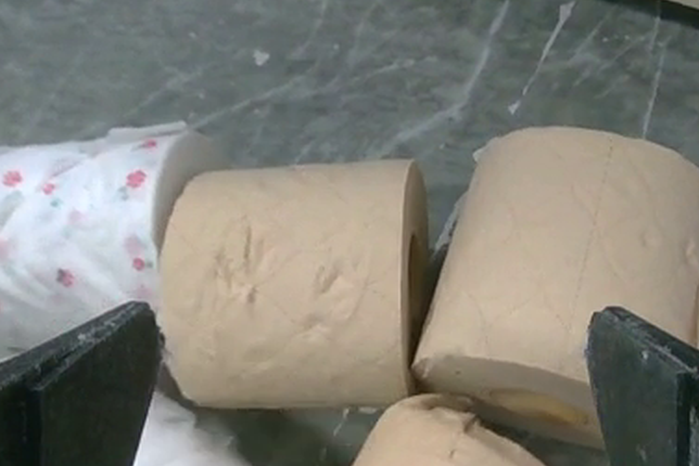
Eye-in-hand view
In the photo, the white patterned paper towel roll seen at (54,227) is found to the left of the gripper.
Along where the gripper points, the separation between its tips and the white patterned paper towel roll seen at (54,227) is thirteen centimetres.
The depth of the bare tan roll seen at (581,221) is twenty-nine centimetres.
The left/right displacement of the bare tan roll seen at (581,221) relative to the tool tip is seven centimetres to the right.
